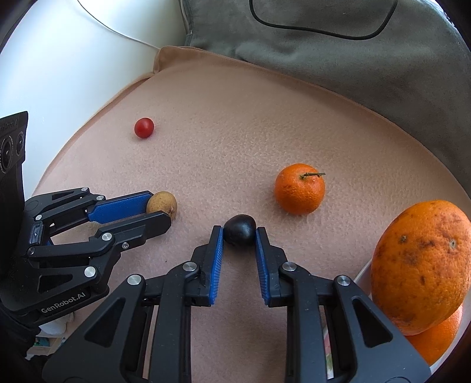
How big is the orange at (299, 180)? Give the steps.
True span ≈ 3.5 cm
Edge pixels: (299, 163), (299, 214)
Span in the image = 214 - 163 = 51 px
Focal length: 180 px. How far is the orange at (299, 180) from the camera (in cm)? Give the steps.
Depth = focal length · true span / span in the image = 180 · 3.5 / 51 = 12.4 cm
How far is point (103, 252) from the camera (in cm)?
7.7
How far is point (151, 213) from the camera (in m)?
0.114
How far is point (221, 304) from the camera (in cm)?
10.4
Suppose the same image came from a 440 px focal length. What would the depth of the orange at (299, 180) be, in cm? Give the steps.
Depth = focal length · true span / span in the image = 440 · 3.5 / 51 = 30.2 cm
